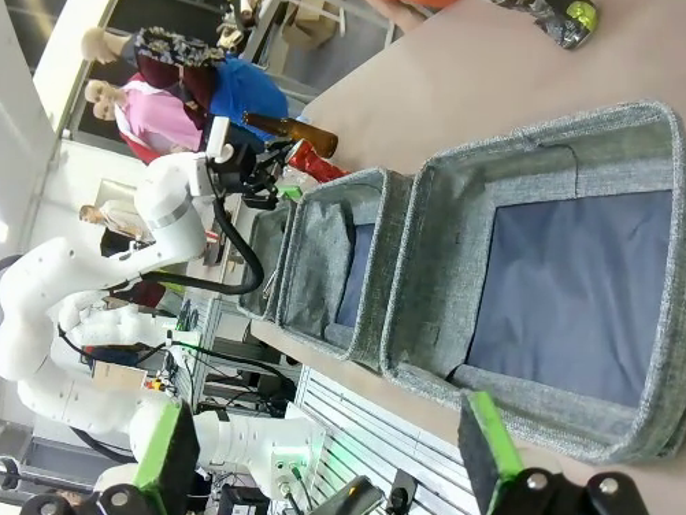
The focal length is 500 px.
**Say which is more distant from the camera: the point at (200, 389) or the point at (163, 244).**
The point at (200, 389) lies farther out.

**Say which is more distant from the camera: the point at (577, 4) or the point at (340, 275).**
The point at (340, 275) lies farther out.

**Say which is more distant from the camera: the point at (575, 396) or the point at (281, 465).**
The point at (281, 465) lies farther out.

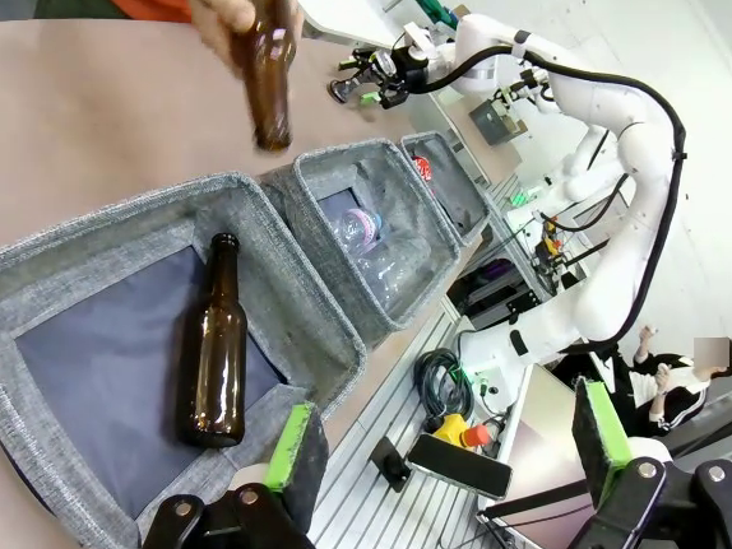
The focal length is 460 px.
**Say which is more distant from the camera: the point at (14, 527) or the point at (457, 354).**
The point at (457, 354) lies farther out.

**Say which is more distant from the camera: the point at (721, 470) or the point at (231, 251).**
The point at (231, 251) lies farther out.

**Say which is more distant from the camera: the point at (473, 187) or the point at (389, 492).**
The point at (473, 187) lies farther out.

